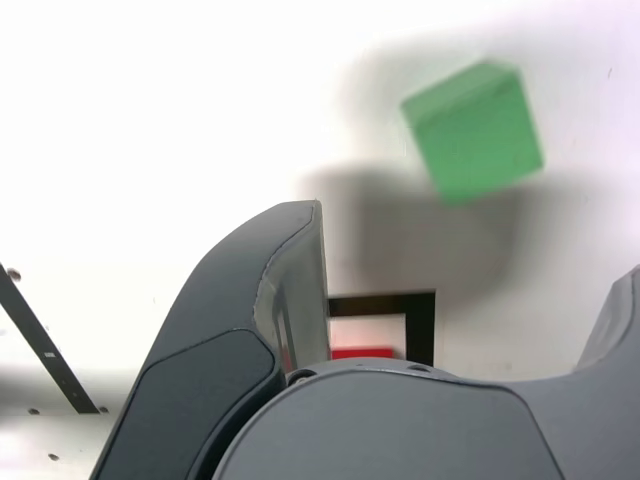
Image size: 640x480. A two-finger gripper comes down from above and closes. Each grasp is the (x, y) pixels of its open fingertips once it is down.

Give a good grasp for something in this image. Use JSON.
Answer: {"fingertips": [[393, 158], [533, 91]]}

